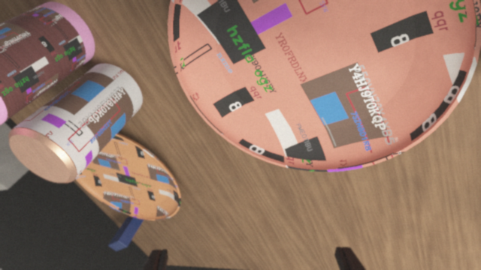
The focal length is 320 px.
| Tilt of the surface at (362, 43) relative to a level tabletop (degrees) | 0 |
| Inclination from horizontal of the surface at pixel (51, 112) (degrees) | 90 |
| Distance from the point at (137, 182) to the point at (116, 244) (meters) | 0.121 |
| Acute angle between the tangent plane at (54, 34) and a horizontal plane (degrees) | 90 |
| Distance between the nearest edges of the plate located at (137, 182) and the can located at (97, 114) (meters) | 0.029 |
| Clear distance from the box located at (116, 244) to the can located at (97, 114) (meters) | 0.231 |
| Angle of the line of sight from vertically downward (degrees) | 44 |
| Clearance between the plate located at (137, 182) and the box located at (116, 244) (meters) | 0.011 |
